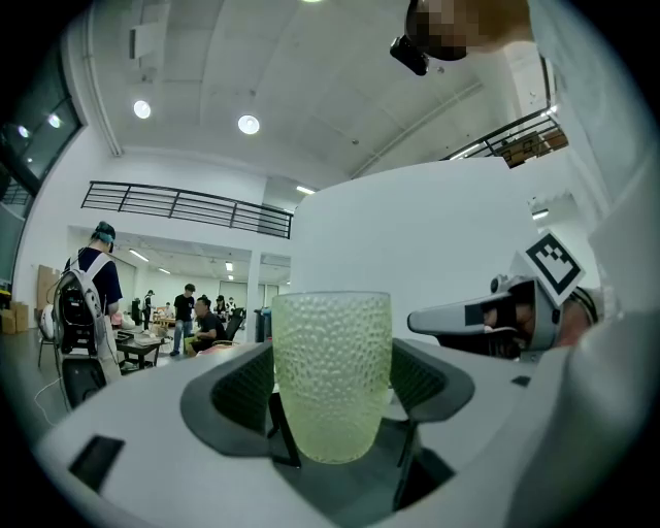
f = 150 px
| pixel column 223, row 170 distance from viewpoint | 3.45 metres |
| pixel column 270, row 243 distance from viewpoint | 3.66 metres |
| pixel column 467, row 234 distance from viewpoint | 0.89 metres |
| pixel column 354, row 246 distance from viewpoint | 1.93 metres |
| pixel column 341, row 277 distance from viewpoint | 2.07 metres |
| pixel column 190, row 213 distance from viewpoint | 2.80 metres |
